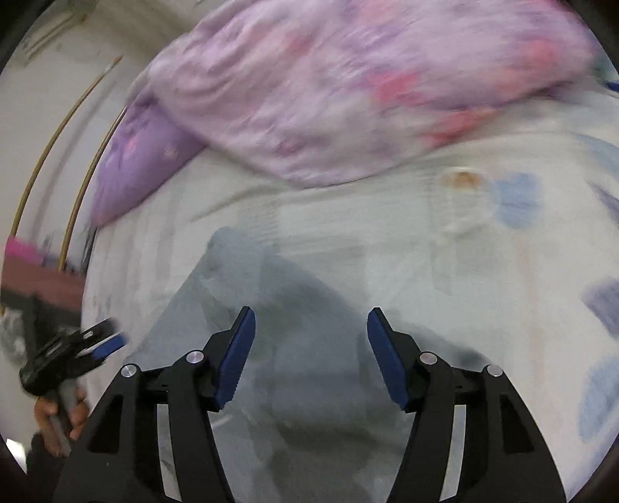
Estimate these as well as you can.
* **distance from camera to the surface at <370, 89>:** 0.157 m.
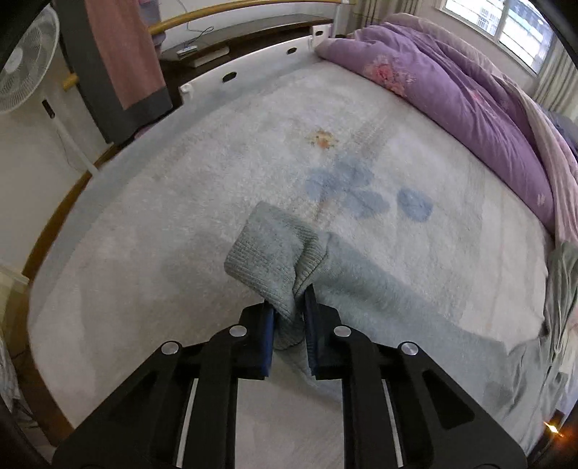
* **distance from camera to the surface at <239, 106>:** 0.292 m.
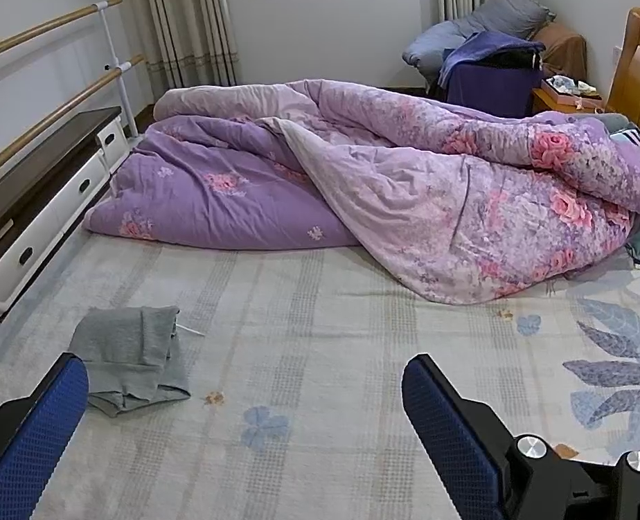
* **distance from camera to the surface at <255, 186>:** 1.092 m.
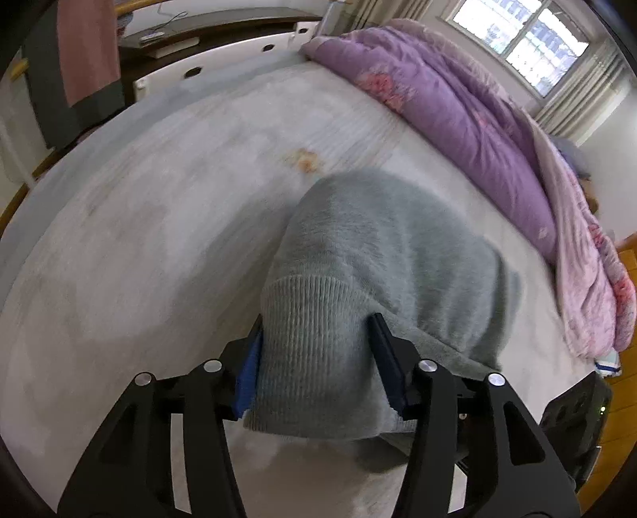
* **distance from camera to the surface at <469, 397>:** 0.060 m.
